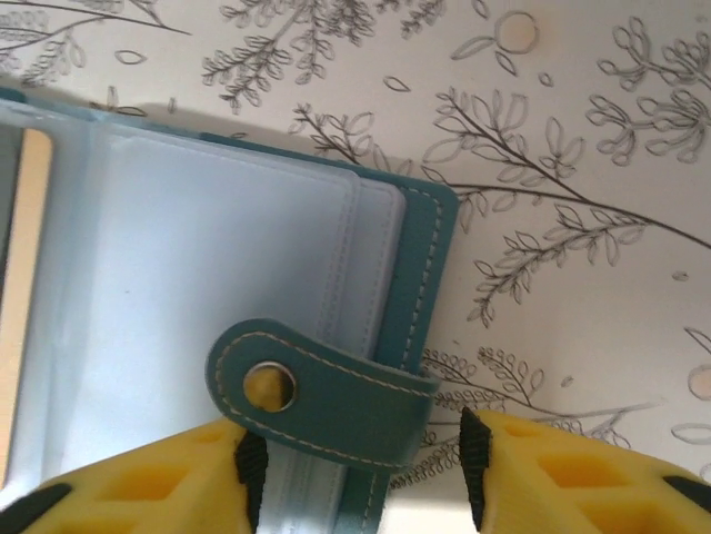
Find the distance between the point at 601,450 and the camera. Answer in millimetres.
Close to 70 mm.
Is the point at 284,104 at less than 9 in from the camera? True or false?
True
